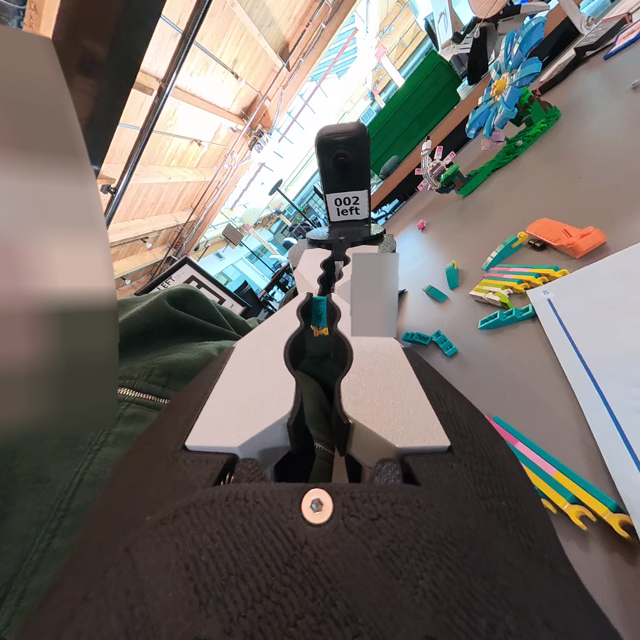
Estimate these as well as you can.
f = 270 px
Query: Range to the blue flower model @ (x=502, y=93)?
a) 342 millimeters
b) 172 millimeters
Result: a) 342 millimeters
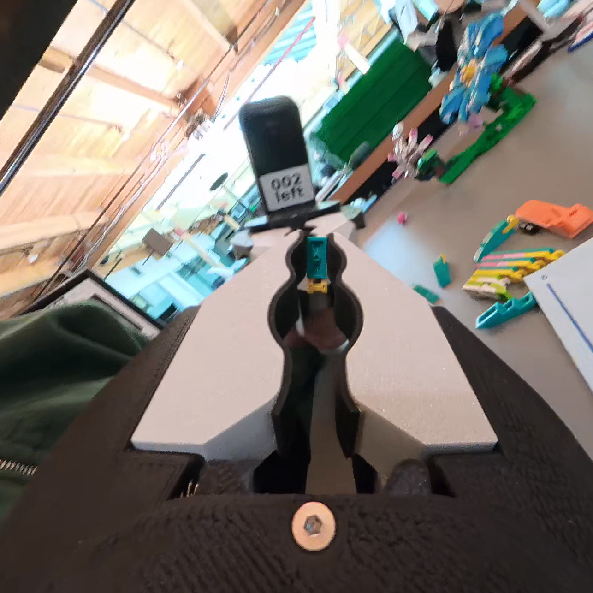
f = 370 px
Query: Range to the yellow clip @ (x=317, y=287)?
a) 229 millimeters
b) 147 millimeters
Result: b) 147 millimeters
